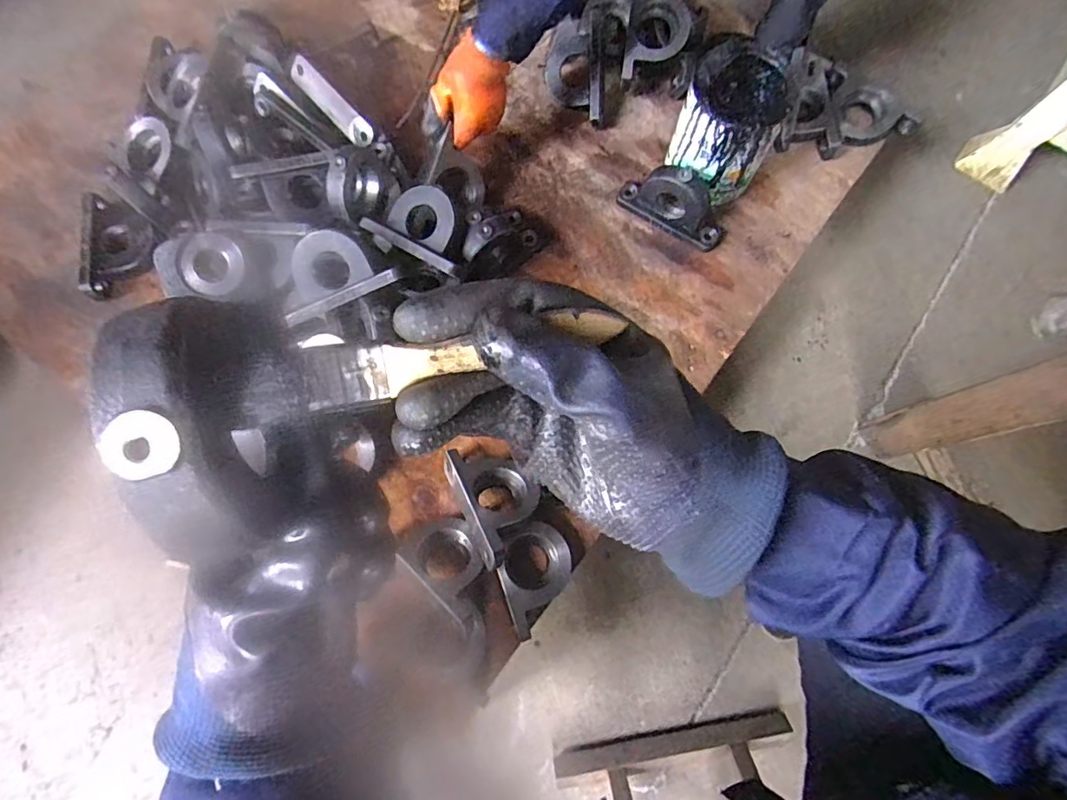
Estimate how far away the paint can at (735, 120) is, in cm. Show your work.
Edges: (783, 66), (710, 198)
Physical span ≈ 20.0 cm
Apparent span = sqrt((783 - 710)^2 + (198 - 66)^2) = 151 px
Focal length ≈ 540 px
Distance from the camera = focal length * physical span / apparent span = 540 * 20.0 / 151 = 71.5 cm
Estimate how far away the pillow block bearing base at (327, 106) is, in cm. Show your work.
Edges: (291, 63), (372, 144)
Physical span ≈ 15.7 cm
Apparent span = sqrt((372 - 291)^2 + (144 - 63)^2) = 115 px
Distance from the camera = focal length * physical span / apparent span = 540 * 15.7 / 115 = 73.7 cm
